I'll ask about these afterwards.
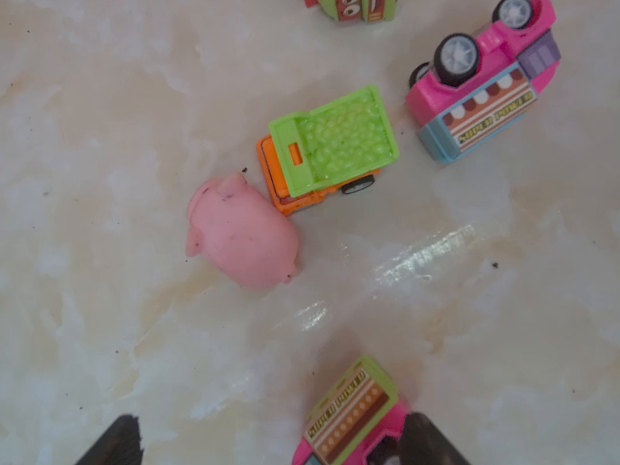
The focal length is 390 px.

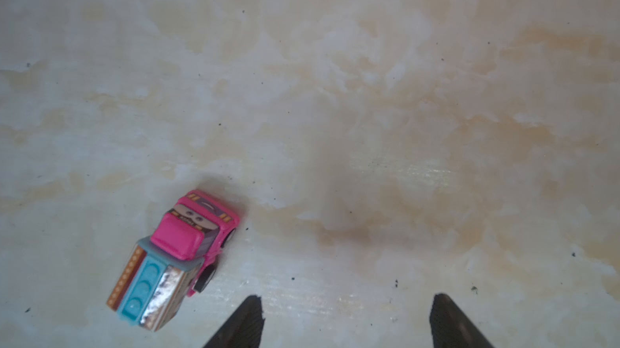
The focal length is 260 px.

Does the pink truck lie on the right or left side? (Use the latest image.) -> left
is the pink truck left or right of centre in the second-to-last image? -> right
